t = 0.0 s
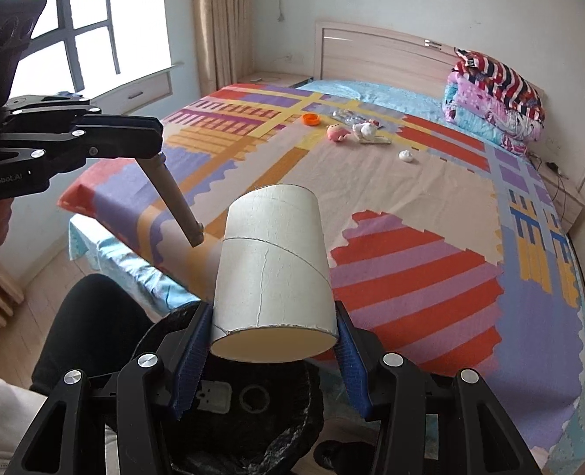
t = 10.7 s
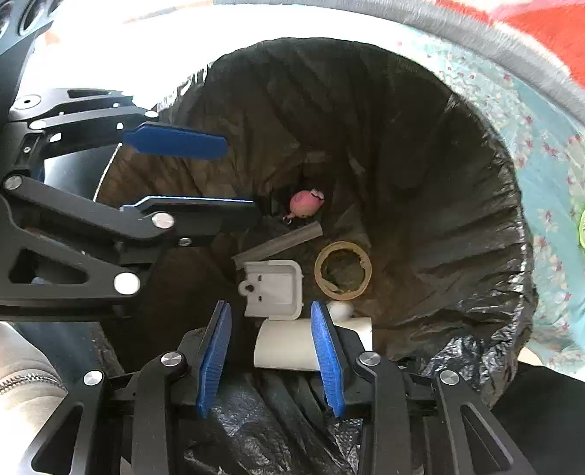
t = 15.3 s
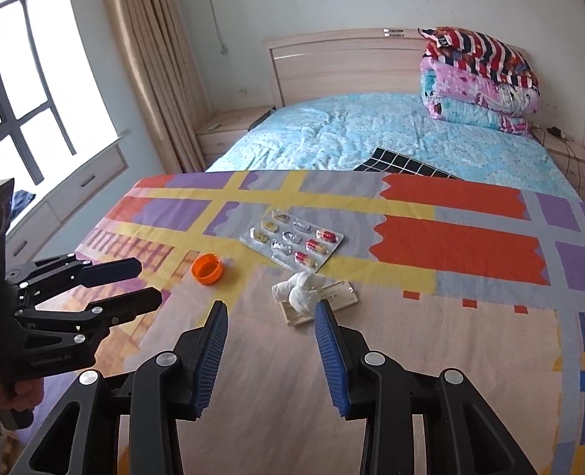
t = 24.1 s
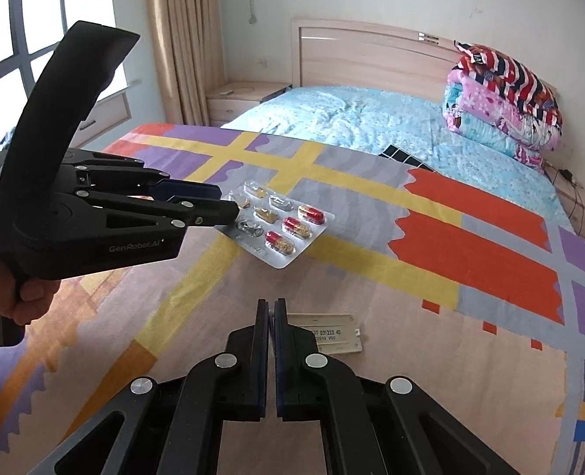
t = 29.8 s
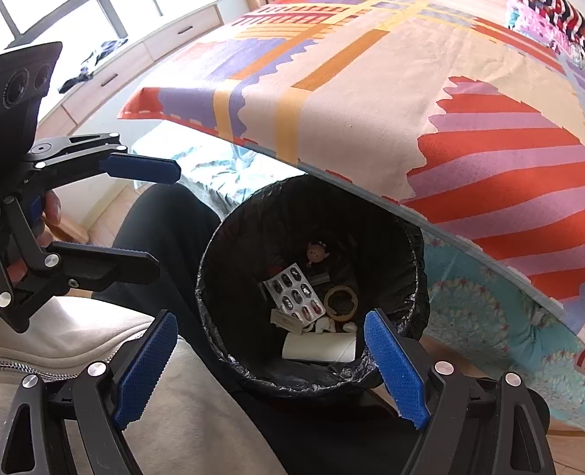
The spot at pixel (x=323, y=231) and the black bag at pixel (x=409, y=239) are 0.18 m apart.
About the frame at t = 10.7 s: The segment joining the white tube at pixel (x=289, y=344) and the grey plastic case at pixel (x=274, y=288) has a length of 0.06 m.
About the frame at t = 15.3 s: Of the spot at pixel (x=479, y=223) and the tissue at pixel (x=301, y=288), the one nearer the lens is the tissue at pixel (x=301, y=288).
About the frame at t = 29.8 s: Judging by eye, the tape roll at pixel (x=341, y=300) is 0.37 m from the camera.
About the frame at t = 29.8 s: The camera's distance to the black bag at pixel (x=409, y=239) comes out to 0.24 m.
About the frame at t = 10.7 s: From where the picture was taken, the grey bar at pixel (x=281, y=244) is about 0.26 m away.
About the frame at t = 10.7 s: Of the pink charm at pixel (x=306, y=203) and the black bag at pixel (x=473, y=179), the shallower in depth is the black bag.
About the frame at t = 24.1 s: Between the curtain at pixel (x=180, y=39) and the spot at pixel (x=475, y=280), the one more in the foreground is the spot at pixel (x=475, y=280).
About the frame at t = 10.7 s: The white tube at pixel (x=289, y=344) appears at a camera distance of 0.22 m.
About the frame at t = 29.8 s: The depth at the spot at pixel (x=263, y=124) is 0.24 m.
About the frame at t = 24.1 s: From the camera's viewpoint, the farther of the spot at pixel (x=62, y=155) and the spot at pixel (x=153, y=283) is the spot at pixel (x=153, y=283).
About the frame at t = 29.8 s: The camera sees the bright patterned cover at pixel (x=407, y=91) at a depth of 0.19 m.
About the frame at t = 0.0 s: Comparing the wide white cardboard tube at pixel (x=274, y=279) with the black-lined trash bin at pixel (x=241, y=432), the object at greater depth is the black-lined trash bin.
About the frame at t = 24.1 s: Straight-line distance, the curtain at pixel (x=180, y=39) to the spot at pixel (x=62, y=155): 1.75 m.
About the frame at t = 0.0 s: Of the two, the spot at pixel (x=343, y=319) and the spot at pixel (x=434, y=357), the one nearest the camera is the spot at pixel (x=343, y=319).
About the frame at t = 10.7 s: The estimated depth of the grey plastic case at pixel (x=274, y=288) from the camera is 0.25 m.
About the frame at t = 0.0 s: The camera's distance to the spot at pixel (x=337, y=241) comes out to 0.26 m.
